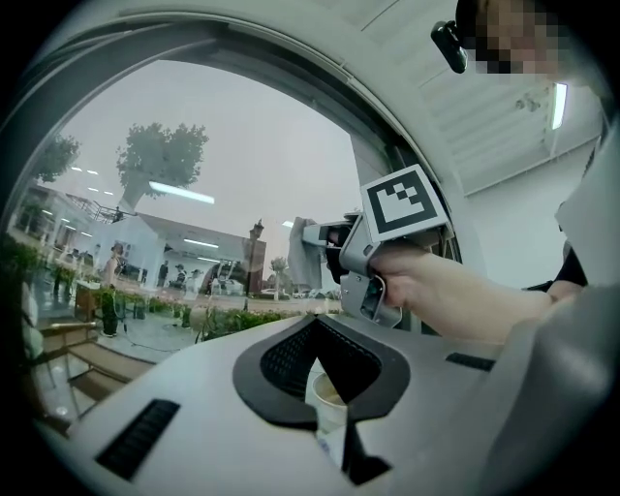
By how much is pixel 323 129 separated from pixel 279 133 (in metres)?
0.34

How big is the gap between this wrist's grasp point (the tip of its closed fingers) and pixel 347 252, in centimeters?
6.0

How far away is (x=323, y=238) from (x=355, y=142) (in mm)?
1119

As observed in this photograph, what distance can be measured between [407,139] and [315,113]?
60.5cm

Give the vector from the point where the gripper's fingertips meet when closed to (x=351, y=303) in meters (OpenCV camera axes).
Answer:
(0.035, 0.011, 0.040)

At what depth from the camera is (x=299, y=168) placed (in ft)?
2.03

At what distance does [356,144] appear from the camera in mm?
951

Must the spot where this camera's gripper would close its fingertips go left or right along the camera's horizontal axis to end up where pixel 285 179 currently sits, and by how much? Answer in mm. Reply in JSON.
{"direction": "left", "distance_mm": 118}

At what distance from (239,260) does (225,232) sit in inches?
4.02

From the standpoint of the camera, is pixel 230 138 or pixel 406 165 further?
pixel 406 165

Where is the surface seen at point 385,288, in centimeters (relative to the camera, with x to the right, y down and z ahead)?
(7.2, 4.3, 13.2)

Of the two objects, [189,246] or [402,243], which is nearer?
[402,243]

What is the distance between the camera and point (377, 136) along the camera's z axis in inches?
42.48

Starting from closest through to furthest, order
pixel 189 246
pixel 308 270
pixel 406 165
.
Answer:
pixel 308 270, pixel 189 246, pixel 406 165

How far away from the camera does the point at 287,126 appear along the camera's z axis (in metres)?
0.62

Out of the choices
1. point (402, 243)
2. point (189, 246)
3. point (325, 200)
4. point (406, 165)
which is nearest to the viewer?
point (402, 243)

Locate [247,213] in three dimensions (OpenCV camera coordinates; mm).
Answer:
(-226, -110, 483)

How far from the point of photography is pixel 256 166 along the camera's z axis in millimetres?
511

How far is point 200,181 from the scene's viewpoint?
407mm

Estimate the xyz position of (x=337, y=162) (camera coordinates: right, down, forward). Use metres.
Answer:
(0.149, -0.482, 0.778)

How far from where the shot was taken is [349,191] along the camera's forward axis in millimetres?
772

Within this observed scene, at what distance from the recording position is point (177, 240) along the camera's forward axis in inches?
14.10

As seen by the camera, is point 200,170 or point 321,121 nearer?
point 200,170

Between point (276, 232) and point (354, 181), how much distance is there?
1.914ft

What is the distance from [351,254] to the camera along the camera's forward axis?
0.13 m

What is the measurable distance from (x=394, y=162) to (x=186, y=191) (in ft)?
4.75
